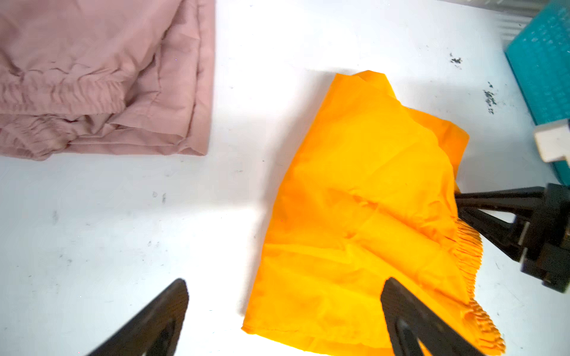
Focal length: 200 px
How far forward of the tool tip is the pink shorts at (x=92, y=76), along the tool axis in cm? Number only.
14.6
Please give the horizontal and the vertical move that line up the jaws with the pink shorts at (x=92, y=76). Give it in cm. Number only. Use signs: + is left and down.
(17.7, -7.9)
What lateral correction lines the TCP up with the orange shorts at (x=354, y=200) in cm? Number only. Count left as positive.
-8.1
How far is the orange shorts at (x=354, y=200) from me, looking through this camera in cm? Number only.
22.3
